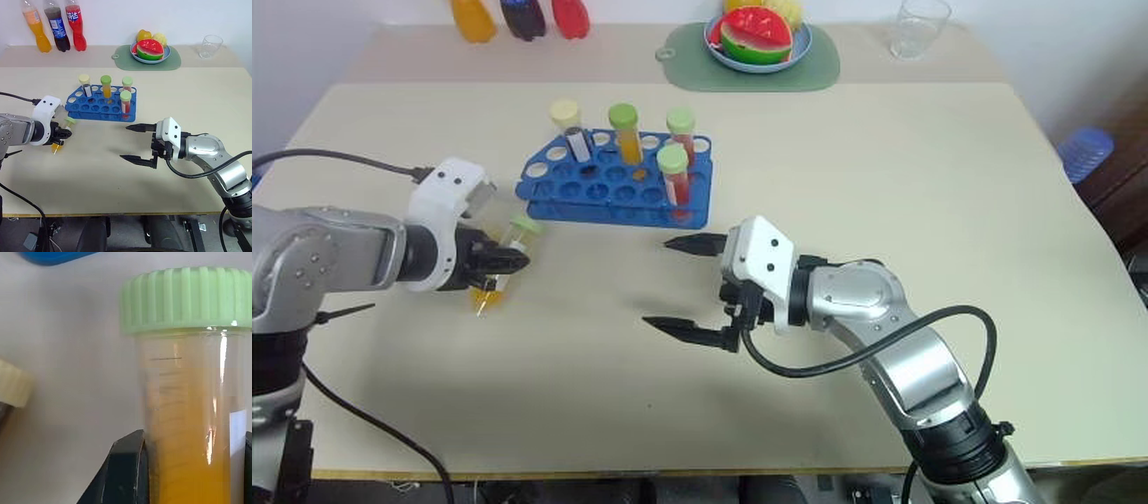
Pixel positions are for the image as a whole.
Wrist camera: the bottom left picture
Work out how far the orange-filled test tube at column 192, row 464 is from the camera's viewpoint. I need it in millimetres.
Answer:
~77 mm
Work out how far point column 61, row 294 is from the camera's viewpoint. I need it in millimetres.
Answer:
~147 mm
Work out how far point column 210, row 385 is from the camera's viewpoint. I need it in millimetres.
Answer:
~77 mm
